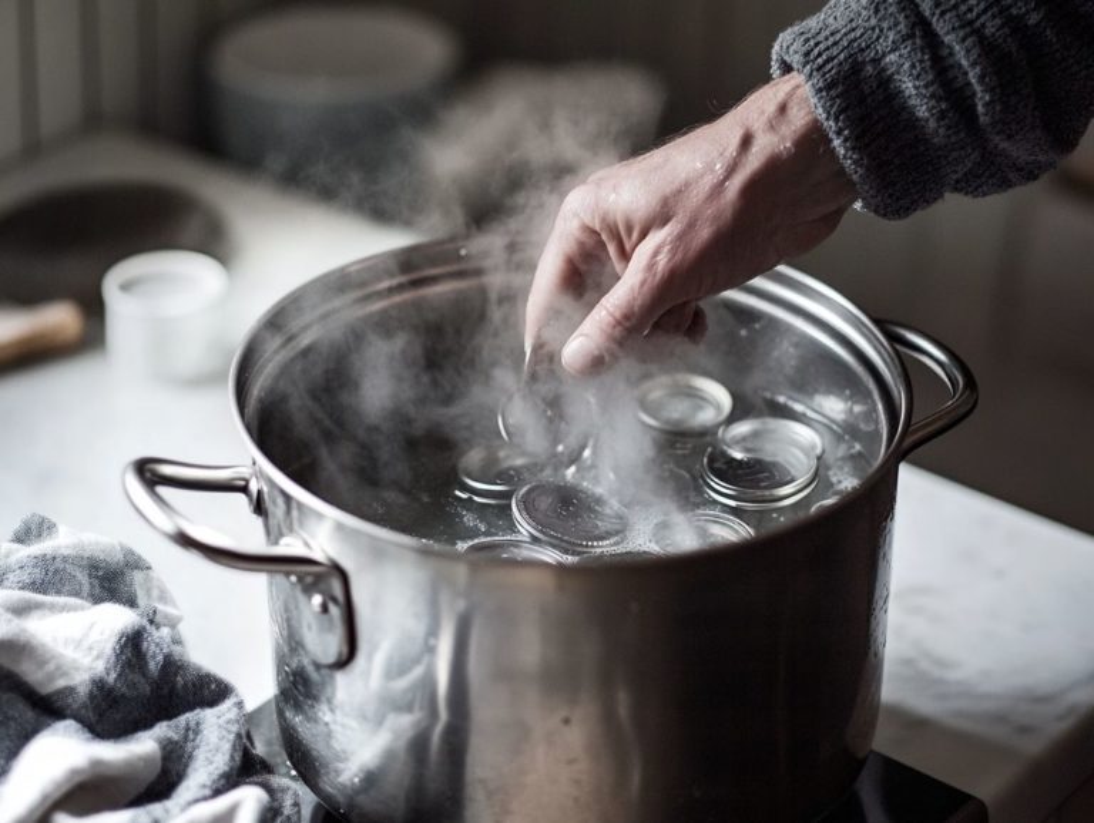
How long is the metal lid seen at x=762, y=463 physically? 7 cm
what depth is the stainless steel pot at 119 cm
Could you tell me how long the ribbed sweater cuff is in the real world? 11 cm
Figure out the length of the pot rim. 32 cm
